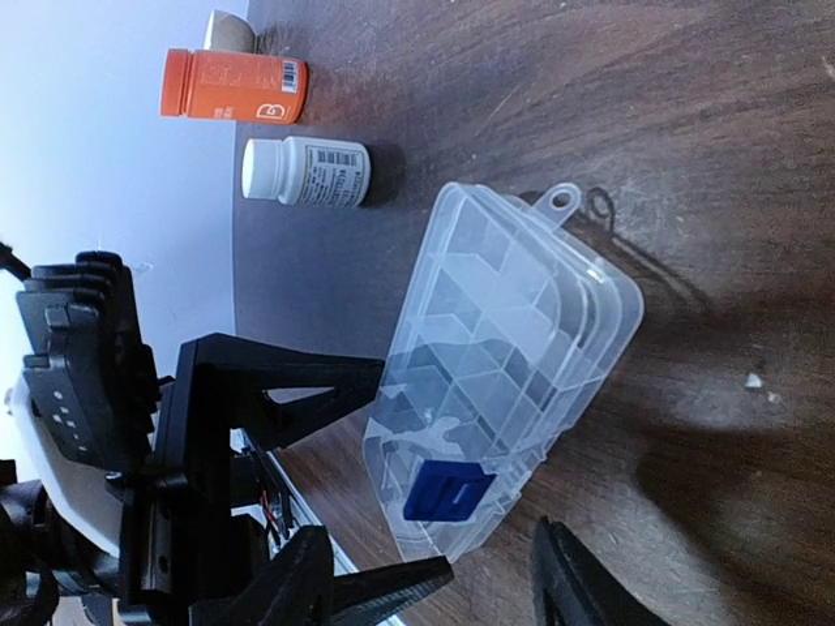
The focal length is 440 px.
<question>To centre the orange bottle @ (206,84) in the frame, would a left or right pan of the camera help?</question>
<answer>left</answer>
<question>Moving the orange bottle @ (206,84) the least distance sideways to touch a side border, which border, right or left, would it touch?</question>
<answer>left</answer>
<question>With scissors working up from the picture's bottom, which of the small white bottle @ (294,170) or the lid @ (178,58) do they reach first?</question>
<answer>the small white bottle</answer>
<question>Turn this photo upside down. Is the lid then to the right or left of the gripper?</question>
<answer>right</answer>
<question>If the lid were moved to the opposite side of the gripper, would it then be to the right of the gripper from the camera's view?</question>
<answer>yes</answer>
